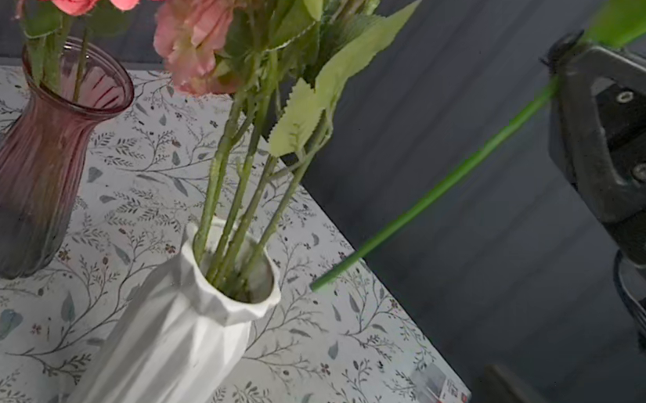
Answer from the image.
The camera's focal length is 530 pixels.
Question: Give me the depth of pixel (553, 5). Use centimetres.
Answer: 76.3 cm

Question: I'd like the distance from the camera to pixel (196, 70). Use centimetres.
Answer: 27.3 cm

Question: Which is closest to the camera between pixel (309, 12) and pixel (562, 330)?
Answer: pixel (309, 12)

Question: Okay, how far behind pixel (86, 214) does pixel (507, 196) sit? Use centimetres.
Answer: 24.5 cm

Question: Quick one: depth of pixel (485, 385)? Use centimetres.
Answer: 10.5 cm

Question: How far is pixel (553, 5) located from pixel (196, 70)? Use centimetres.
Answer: 64.4 cm

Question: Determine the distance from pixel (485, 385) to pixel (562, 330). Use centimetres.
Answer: 79.3 cm

